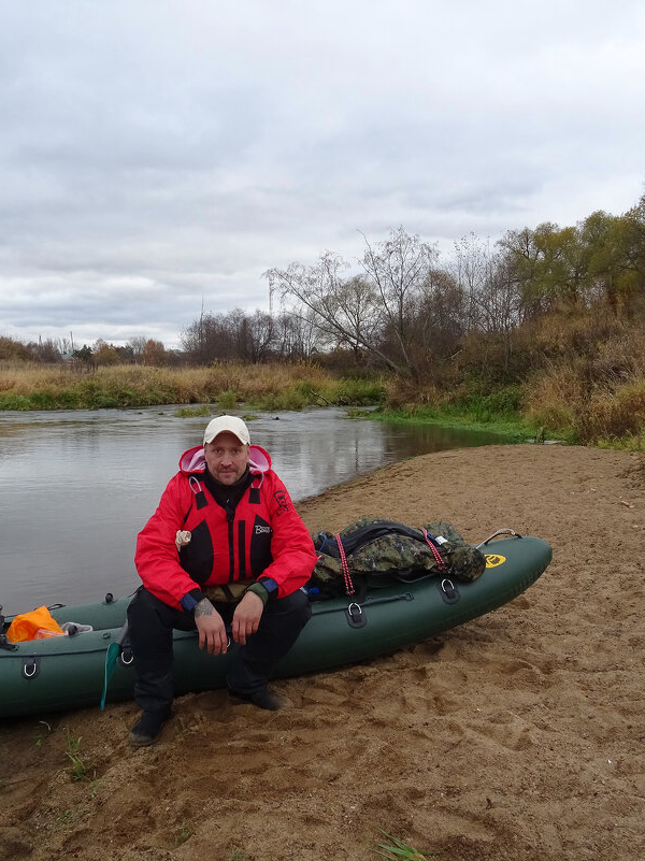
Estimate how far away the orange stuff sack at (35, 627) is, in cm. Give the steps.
Edges: (6, 636), (61, 628)
Actual span ~ 29.9 cm
Span in pixels = sqrt((61 - 6)**2 + (636 - 628)**2) = 56 px
Focal length ~ 690 px
Distance = focal length * actual span / span in pixels = 690 * 29.9 / 56 = 368.4 cm
